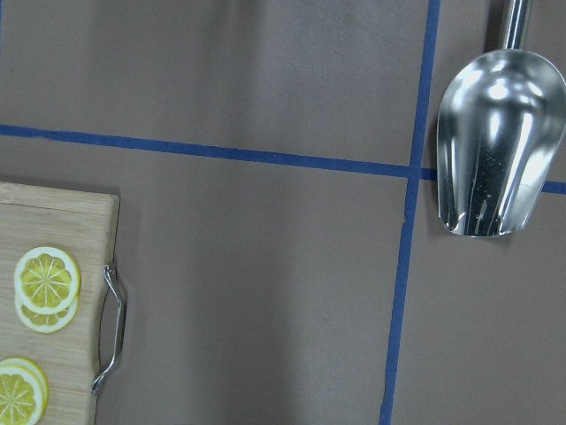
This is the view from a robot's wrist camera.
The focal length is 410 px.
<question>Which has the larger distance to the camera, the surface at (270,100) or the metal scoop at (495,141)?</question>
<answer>The surface at (270,100).</answer>
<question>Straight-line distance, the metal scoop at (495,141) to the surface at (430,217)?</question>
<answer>3.2 inches.</answer>
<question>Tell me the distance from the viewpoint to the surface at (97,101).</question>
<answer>14.9 inches.</answer>
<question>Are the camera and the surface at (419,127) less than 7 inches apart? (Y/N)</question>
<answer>N.</answer>
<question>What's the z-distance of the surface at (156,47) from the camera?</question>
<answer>14.7 inches.</answer>
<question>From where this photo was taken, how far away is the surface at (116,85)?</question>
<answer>14.8 inches.</answer>
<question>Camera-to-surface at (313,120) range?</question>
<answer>14.3 inches.</answer>
